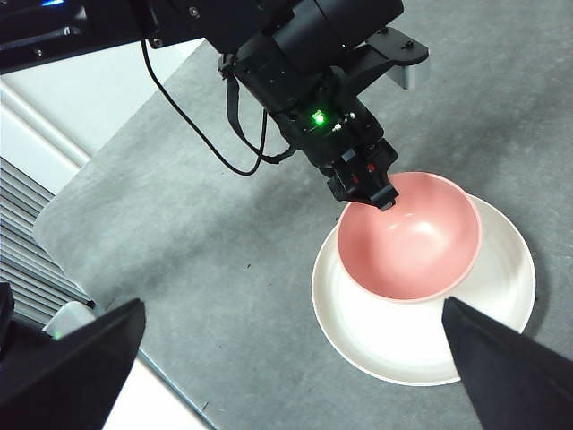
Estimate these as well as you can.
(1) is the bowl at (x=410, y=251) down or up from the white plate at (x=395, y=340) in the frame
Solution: up
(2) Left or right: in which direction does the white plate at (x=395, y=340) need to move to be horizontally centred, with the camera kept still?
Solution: left
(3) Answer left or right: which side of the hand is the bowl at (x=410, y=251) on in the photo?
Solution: right
